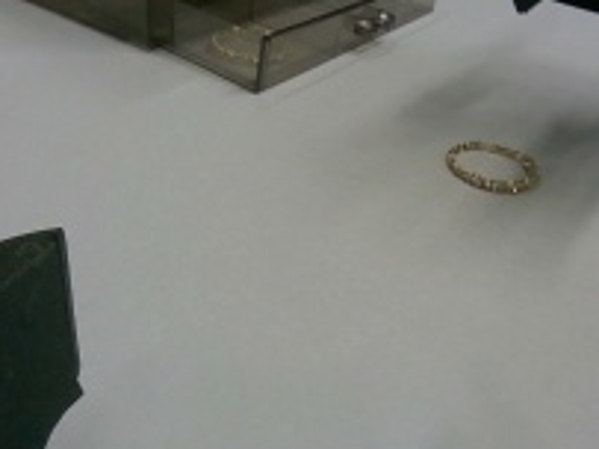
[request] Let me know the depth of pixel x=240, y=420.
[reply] Roughly 17.3cm.
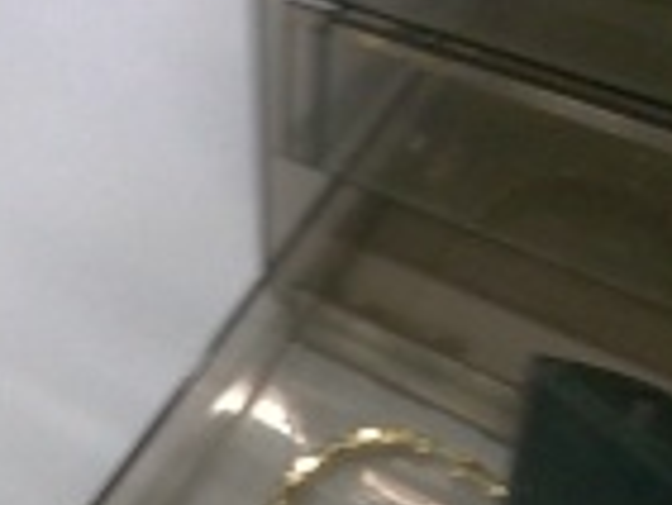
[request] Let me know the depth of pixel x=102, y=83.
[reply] Roughly 24.2cm.
